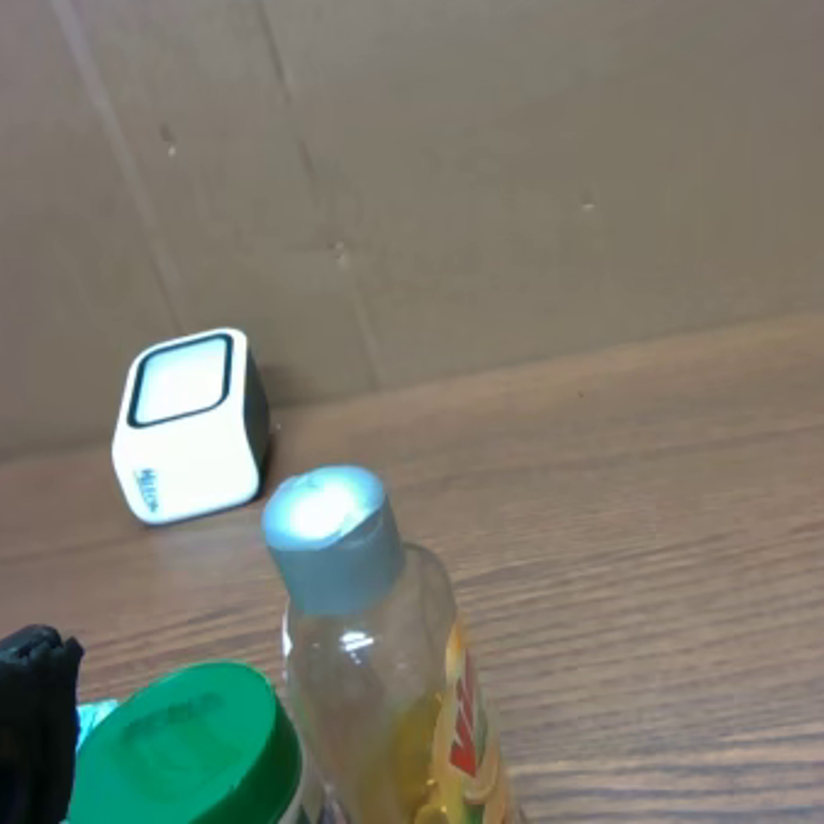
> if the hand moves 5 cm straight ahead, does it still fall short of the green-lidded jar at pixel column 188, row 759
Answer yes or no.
Yes.
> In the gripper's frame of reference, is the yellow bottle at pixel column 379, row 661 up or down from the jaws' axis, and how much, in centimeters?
It's 7.1 cm down.
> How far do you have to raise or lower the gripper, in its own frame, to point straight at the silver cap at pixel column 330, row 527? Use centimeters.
The gripper should go 3.6 cm down.
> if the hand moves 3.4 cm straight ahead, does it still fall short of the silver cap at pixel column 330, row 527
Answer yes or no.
Yes.
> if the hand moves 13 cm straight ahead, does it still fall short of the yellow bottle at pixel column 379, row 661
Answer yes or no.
No.
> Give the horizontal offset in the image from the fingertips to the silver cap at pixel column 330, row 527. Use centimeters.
Just about 3.8 cm left.
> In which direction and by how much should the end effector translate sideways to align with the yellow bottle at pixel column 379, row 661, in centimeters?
2.8 cm left or so.
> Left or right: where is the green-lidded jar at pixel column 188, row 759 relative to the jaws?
It's left for the green-lidded jar at pixel column 188, row 759.
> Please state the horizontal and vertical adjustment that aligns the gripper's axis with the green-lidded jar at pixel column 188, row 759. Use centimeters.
Shift 9.1 cm left and 12.8 cm down.
